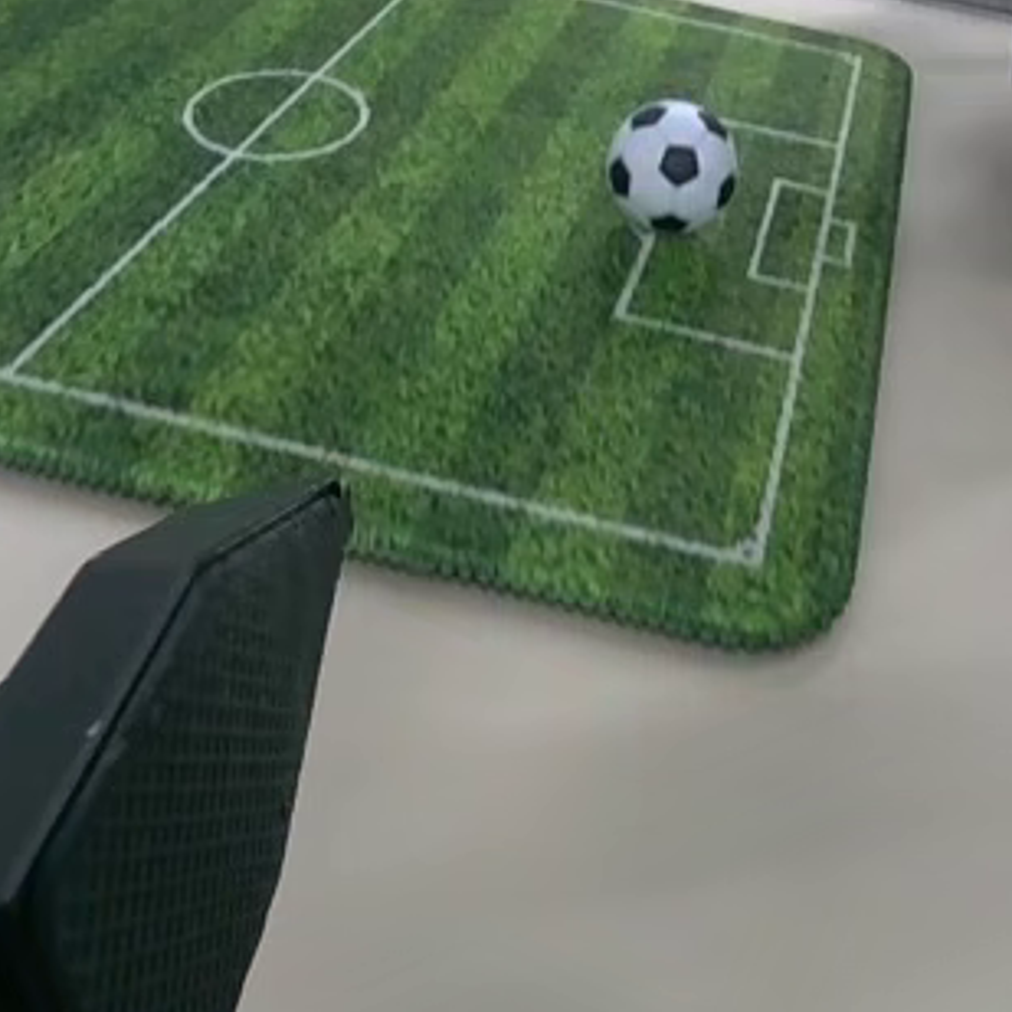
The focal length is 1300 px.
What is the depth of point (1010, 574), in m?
0.171
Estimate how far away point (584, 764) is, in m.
0.139
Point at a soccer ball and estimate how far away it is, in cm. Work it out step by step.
Position in the image: (673, 165)
Endpoints: (626, 120), (718, 212)
Size in the image = sqrt((718 - 626)^2 + (212 - 120)^2) = 130 px
Physical size: about 2.2 cm
Distance from the camera = focal length * physical size / size in the image = 1300 * 2.2 / 130 = 22.0 cm
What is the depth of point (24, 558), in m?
0.153
